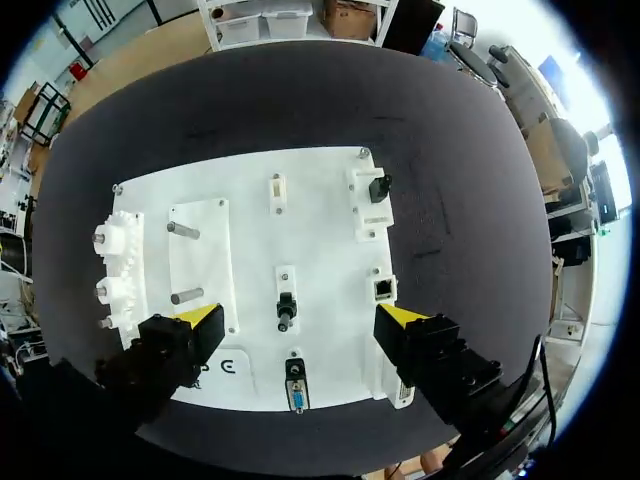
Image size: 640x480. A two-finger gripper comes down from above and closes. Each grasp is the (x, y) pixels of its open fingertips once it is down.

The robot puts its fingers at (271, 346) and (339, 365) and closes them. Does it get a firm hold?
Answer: No

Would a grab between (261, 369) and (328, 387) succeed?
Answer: Yes

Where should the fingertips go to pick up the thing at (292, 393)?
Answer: [[274, 381], [320, 376]]

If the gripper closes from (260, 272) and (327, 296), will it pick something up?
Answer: No

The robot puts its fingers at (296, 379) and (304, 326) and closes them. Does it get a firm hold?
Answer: No

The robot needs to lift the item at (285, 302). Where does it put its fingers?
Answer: [[261, 306], [311, 306]]

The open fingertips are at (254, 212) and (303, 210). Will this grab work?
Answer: No

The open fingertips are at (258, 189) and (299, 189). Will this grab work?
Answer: Yes

